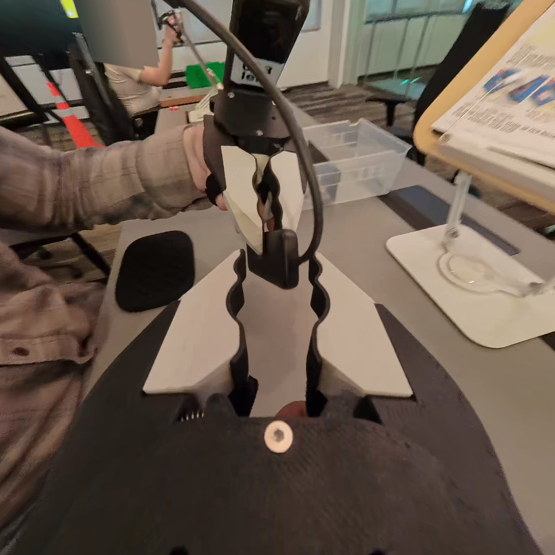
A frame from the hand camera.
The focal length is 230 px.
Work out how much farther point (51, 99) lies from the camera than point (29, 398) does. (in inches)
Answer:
111.5 in
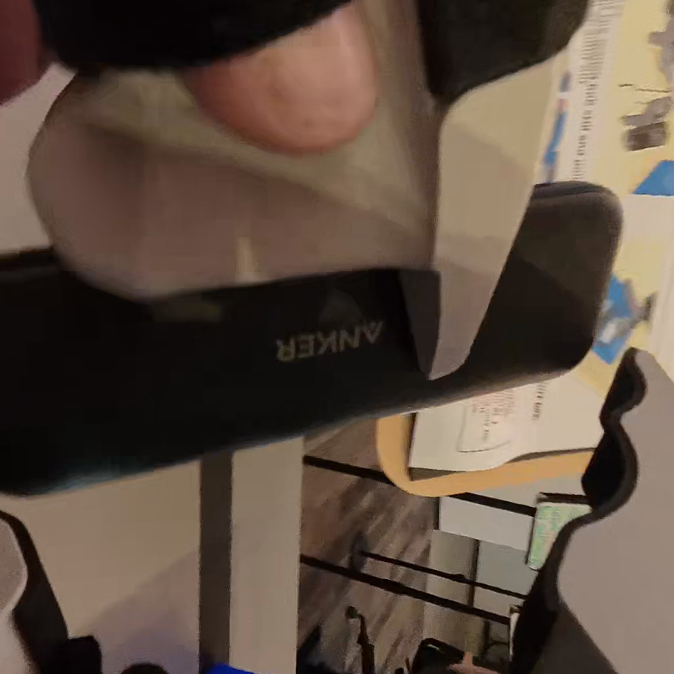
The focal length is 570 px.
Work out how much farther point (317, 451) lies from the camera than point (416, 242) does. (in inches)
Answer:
96.1 in
